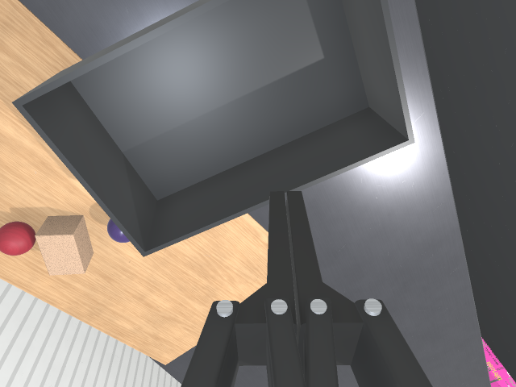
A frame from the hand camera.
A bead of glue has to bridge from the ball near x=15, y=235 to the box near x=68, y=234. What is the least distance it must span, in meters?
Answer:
0.014 m
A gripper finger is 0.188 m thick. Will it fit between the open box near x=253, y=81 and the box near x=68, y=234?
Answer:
No
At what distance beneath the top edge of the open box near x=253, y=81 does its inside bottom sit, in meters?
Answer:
0.100 m
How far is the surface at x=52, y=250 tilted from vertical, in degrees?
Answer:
90 degrees
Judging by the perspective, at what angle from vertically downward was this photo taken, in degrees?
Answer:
32 degrees
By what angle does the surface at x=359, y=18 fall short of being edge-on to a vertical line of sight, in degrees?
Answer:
0 degrees
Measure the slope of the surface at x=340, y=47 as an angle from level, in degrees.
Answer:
0 degrees
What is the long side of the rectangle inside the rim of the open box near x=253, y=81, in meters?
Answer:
0.289 m
